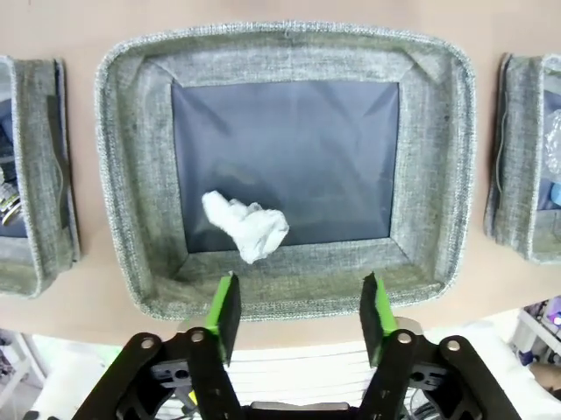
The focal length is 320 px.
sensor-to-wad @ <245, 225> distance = 0.275 meters
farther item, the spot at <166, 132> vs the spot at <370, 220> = The spot at <370, 220>
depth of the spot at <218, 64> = 0.251 meters
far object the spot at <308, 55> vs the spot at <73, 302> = The spot at <73, 302>
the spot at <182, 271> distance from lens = 0.303 meters
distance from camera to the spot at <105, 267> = 0.296 meters
